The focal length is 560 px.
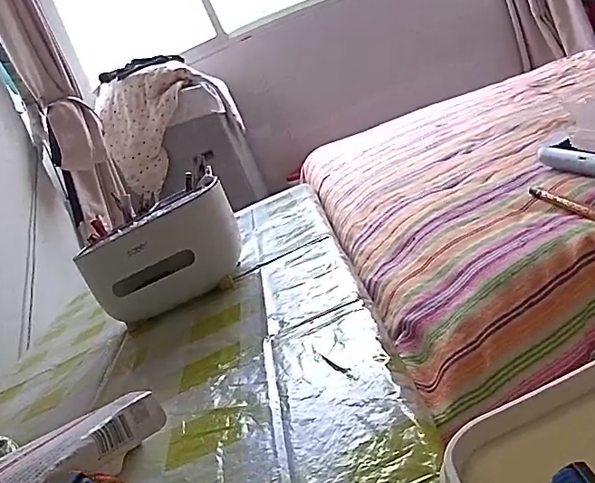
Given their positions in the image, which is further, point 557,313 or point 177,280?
point 177,280

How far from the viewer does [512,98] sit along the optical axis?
1.14 meters

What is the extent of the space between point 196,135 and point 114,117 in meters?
0.35

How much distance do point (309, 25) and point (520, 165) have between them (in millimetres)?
2392

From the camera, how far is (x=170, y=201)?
0.71m

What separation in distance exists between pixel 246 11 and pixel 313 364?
106.46 inches

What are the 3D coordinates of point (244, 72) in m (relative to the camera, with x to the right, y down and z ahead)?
(-0.277, -0.874, 2.769)

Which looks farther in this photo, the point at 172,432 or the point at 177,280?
the point at 177,280

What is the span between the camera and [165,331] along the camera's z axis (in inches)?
24.50

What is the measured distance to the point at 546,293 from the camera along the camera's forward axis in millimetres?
350

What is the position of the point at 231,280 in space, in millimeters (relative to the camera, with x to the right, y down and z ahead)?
(-81, 47, 679)

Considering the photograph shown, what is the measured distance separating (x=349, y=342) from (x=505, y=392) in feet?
0.39

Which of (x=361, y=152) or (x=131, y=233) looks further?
(x=361, y=152)

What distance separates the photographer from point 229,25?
9.001 feet

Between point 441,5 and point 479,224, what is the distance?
2635 mm

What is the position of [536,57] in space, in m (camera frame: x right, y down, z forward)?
(1.244, -1.013, 2.666)

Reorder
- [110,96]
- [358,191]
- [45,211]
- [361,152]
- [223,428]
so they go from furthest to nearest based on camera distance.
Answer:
1. [110,96]
2. [45,211]
3. [361,152]
4. [358,191]
5. [223,428]

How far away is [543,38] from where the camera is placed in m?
2.60

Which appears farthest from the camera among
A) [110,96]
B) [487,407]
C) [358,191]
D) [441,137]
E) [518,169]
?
[110,96]

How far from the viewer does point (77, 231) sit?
1813mm

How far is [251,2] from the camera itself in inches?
107.58

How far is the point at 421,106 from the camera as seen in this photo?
2835 millimetres

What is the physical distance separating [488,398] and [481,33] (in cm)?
286.0
